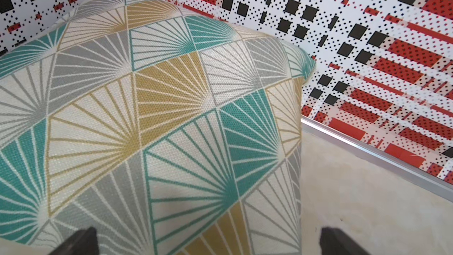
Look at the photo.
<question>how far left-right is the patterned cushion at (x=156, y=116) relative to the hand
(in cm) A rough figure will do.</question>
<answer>4 cm left.</answer>
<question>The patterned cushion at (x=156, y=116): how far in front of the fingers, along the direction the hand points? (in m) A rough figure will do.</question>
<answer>Around 0.11 m.</answer>
